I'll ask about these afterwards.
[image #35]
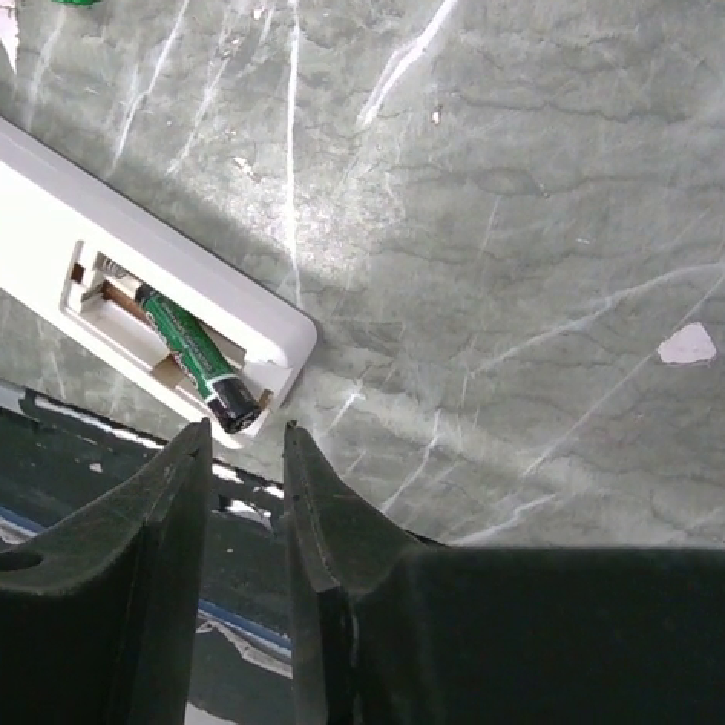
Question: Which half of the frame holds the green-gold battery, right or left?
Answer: left

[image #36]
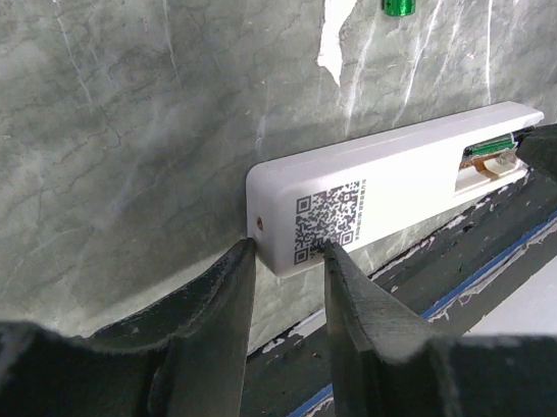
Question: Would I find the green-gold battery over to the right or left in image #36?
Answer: right

